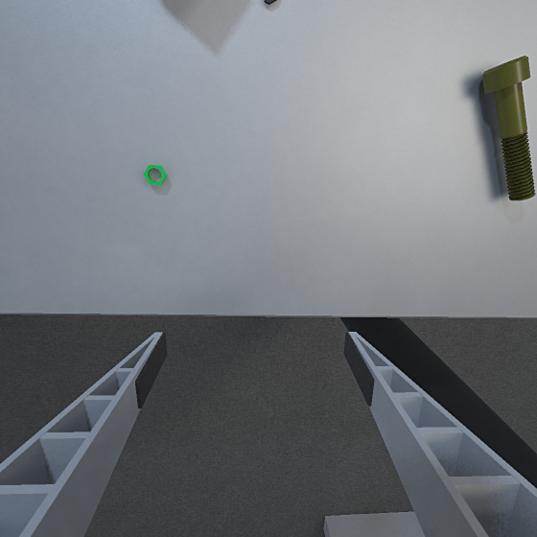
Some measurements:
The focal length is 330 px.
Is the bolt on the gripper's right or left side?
right
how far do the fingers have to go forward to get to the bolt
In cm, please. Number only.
6
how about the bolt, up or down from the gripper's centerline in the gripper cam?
up
